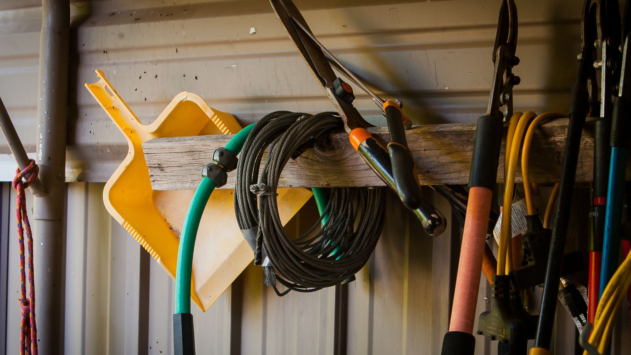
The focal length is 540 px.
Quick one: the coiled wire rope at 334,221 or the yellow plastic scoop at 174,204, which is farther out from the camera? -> The yellow plastic scoop
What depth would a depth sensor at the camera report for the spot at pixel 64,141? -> Approximately 89.9 centimeters
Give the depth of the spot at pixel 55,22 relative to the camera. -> Approximately 88.6 centimeters
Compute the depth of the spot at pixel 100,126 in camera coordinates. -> Approximately 90.7 centimeters
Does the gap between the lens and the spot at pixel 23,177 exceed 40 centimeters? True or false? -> True
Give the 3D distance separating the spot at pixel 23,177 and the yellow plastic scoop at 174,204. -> Approximately 24.6 centimeters
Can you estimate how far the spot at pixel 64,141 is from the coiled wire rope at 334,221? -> Approximately 50.5 centimeters
